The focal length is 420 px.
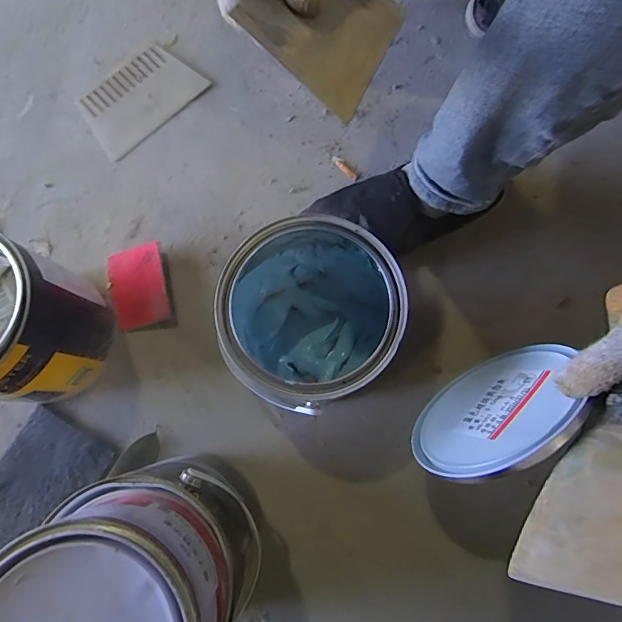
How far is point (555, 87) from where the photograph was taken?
24.5 centimetres

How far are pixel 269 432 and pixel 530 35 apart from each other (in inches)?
16.14

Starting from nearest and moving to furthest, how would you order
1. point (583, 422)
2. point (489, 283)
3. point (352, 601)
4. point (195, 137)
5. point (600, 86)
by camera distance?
point (600, 86), point (583, 422), point (352, 601), point (489, 283), point (195, 137)

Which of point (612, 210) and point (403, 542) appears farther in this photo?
point (612, 210)

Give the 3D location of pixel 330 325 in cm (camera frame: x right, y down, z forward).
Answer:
(2.1, 1.6, 45.7)

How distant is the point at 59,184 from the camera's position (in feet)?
1.799

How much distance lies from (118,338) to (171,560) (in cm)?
32.4

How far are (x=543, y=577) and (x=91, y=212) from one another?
579 millimetres

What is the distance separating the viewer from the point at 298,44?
0.687 ft

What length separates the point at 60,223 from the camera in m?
0.533

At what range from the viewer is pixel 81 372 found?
0.456 metres

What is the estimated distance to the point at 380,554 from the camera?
1.448 feet

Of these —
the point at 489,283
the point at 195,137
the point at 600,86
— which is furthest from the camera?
the point at 195,137

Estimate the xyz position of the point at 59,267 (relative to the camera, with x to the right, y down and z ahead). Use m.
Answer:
(-0.308, -0.053, 0.517)

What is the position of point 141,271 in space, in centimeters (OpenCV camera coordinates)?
(-20.1, -4.7, 50.0)

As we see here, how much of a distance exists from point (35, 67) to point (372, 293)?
574mm

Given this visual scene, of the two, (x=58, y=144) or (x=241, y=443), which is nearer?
(x=241, y=443)

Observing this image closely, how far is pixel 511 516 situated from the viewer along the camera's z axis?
409mm

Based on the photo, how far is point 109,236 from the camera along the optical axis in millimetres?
530

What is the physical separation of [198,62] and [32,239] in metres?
0.323

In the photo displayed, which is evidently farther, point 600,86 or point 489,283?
point 489,283

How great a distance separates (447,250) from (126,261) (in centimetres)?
38.8

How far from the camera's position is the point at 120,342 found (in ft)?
1.648
